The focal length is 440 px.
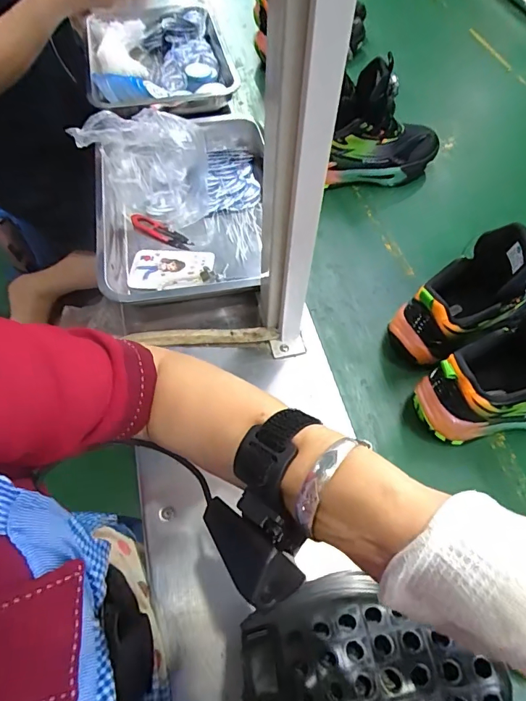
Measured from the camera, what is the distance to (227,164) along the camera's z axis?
2.245ft

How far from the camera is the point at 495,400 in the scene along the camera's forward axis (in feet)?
1.448

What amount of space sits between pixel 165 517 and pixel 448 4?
4.661 feet

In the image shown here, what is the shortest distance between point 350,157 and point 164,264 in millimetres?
351

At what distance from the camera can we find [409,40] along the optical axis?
120.2 centimetres

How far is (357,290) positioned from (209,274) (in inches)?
8.58

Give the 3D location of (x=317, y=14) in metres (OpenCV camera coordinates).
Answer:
(0.032, -0.198, 0.257)

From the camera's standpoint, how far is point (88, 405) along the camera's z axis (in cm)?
26.5

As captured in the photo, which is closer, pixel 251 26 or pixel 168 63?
pixel 168 63

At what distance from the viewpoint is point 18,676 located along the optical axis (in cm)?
19.2

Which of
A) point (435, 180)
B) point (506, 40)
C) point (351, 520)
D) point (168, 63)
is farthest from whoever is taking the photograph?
point (506, 40)

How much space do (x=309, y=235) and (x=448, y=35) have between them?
1.186m

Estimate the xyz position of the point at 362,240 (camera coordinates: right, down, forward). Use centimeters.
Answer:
(15.8, -17.5, 69.3)

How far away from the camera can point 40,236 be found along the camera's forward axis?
1.015m

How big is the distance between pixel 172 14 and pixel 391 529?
1.015m

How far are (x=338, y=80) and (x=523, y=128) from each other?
0.948m

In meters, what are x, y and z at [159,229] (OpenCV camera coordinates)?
(-0.150, -0.176, 0.634)

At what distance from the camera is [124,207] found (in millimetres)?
655

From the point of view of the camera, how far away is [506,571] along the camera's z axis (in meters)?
0.157

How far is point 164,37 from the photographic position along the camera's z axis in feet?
2.741

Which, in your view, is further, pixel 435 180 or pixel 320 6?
pixel 435 180

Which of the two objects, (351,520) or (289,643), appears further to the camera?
(289,643)

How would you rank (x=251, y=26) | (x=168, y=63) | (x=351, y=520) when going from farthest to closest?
(x=251, y=26), (x=168, y=63), (x=351, y=520)
